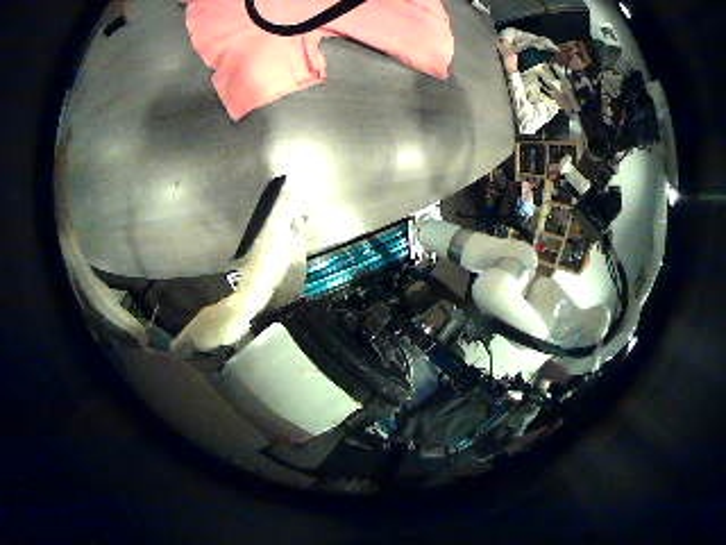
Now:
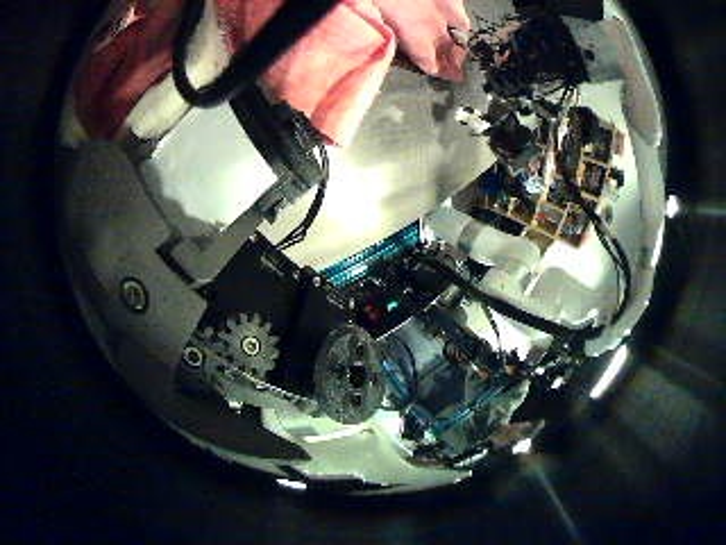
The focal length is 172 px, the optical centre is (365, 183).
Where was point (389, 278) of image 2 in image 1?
[374, 290]
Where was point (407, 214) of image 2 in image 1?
[392, 210]
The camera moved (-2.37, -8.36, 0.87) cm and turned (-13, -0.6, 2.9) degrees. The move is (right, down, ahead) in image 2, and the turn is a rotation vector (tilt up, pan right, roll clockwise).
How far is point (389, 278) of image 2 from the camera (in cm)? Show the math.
Same point in image 1: (374, 290)
Lens distortion: too large to triangulate
Depth by eye ≈ 47.2 cm
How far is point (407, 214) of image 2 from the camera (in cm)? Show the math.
Same point in image 1: (392, 210)
Lens distortion: small
Corrected for the turn = (392, 210) rotated by (13, 0.6, -2.9) degrees = (394, 169)
Shift in y = 169 - 214 = -45 px
Pixels from centre = 169 - 183 = -14 px
Depth = (focal length · move down - pixels from centre · move ahead) / shift = (172 · (-8.36) - (-14) · 0.87) / (-45) = (-1437.92 - (-12.18)) / (-45) = -1425.74 / (-45) = 31.7 cm
